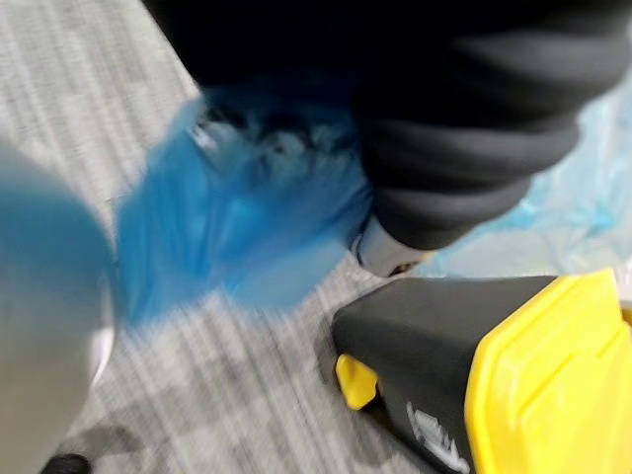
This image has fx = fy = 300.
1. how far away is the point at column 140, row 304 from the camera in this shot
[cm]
Around 8.8 cm.
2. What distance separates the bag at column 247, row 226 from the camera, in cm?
Around 9.4 cm.
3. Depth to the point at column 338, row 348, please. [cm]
It's roughly 66.2 cm from the lens.
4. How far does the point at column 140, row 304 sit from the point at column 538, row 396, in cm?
36.6 cm or so.
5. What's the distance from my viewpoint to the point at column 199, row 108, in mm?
Roughly 81 mm from the viewpoint.
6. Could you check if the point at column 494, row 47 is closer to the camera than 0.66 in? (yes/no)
No.
